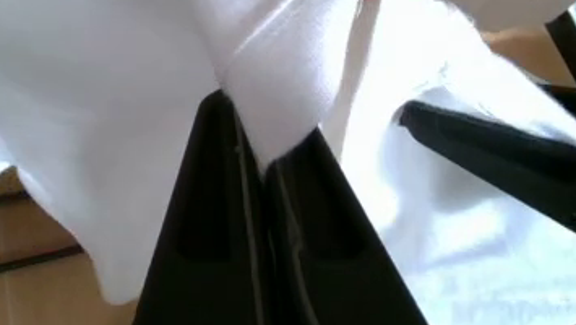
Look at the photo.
- the surface at 39,218 camera depth: 122 centimetres
- the surface at 15,296 camera depth: 116 centimetres
- the surface at 34,216 camera depth: 122 centimetres
- the surface at 64,324 camera depth: 117 centimetres
- the surface at 26,216 camera depth: 122 centimetres
- the surface at 12,205 camera depth: 122 centimetres
- 3D dist the surface at 34,216 to the surface at 12,205: 6 centimetres
